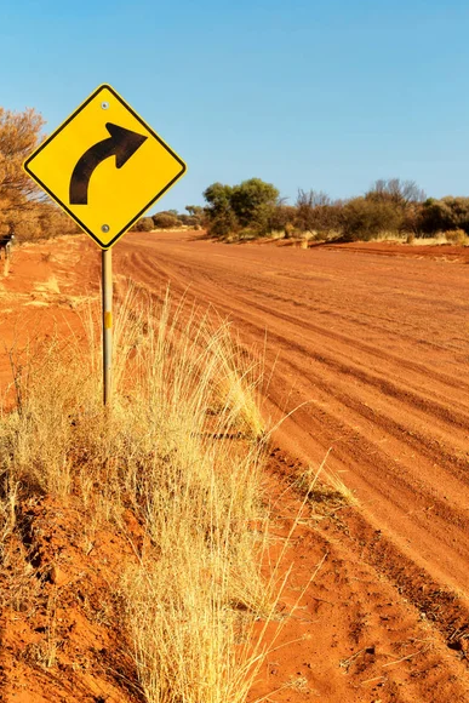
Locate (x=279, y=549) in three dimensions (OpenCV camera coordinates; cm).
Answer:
(28, 123, 455)

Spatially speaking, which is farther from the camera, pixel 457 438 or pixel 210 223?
pixel 210 223

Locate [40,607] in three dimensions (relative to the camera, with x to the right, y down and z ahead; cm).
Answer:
(-86, 114, 327)

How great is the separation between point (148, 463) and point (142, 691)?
6.17 feet

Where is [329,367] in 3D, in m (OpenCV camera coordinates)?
(1.15, 0.20, 8.91)

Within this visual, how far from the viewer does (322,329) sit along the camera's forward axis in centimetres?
1162

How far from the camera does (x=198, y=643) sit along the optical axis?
2.76 m

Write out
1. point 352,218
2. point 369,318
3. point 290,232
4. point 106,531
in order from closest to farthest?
point 106,531 → point 369,318 → point 352,218 → point 290,232

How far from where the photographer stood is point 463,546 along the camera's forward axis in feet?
14.8

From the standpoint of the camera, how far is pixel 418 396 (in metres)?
7.48

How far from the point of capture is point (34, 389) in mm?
5341

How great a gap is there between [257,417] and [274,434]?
25cm

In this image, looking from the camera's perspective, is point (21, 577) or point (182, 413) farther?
point (182, 413)

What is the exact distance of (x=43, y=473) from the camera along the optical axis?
4.44 metres

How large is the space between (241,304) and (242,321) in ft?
7.77

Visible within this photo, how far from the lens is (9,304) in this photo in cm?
1382

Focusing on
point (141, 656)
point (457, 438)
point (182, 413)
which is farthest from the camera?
point (457, 438)

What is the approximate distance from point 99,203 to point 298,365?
448 cm

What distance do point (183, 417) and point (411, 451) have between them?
212 centimetres

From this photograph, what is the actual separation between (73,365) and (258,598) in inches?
112

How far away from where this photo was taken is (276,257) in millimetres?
30320

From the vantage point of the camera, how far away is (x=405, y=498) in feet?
17.1

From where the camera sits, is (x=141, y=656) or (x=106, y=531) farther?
(x=106, y=531)
